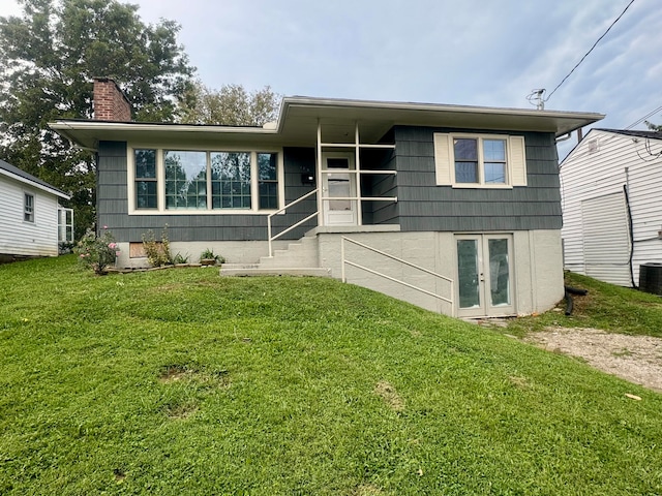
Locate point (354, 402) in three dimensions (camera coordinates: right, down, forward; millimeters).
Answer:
(181, 1202, 2877)

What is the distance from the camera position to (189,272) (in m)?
7.12

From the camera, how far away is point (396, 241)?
7.84 meters

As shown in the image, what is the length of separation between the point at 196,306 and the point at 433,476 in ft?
11.8

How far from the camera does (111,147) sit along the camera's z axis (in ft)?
27.5

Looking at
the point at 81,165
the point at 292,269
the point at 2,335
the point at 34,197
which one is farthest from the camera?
the point at 81,165

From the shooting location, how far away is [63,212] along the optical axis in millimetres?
16906

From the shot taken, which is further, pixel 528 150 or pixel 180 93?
pixel 180 93

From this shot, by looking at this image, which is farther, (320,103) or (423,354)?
(320,103)

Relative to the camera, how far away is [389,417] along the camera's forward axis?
2.70m

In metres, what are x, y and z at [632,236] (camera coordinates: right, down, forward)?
(8.94, -0.35, 10.97)

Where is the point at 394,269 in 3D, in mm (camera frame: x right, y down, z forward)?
(1333, 444, 7758)

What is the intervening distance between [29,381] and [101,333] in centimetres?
101

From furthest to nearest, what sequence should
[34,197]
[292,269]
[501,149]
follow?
[34,197], [501,149], [292,269]

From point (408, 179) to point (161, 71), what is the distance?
23689 millimetres

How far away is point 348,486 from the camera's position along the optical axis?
2.11 m

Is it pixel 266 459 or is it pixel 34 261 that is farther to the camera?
pixel 34 261

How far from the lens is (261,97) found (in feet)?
71.1

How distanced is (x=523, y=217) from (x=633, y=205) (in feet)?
17.0

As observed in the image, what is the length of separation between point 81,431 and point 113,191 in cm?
719

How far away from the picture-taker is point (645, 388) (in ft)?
13.2

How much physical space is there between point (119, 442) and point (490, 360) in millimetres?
3445

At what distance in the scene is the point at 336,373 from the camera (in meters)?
3.33
